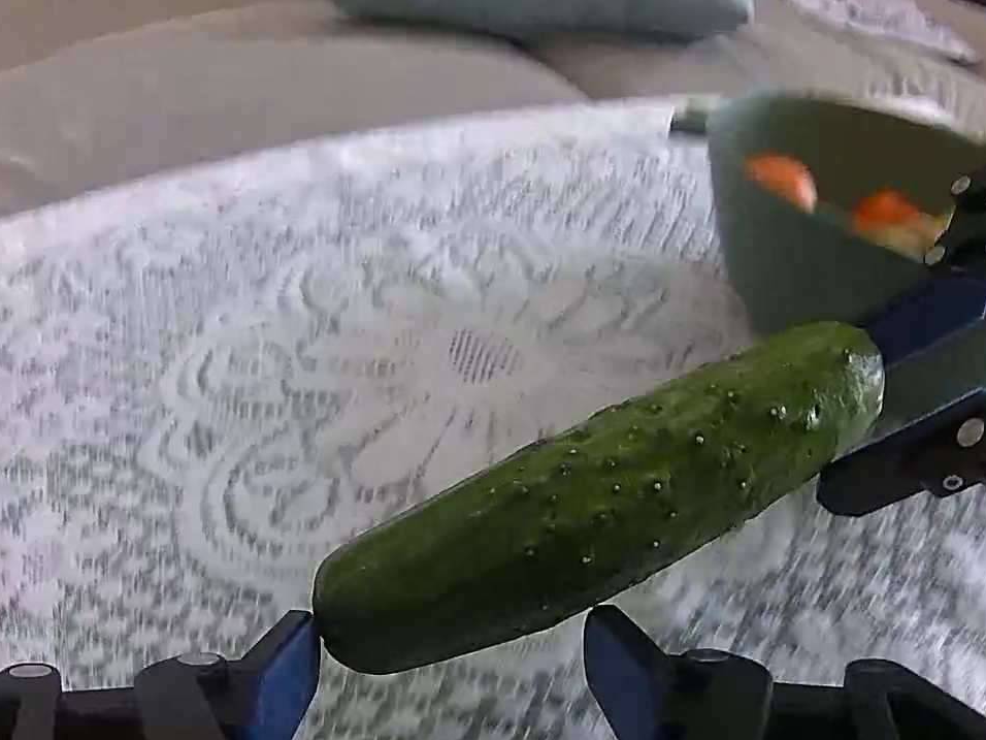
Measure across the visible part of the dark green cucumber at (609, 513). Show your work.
Physical size ≈ 3.3 cm
Opposite edges: (569, 432), (641, 579)
Size in the image = √((641 - 569)² + (579 - 432)²) = 164 px
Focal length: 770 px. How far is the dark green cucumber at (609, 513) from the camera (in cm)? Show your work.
Depth = focal length · physical size / size in the image = 770 · 3.3 / 164 = 15.5 cm
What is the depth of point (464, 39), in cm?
72.3
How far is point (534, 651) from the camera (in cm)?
20.4
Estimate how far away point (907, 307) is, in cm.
18.2
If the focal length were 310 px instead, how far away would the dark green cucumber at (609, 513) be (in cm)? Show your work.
Depth = focal length · physical size / size in the image = 310 · 3.3 / 164 = 6.2 cm
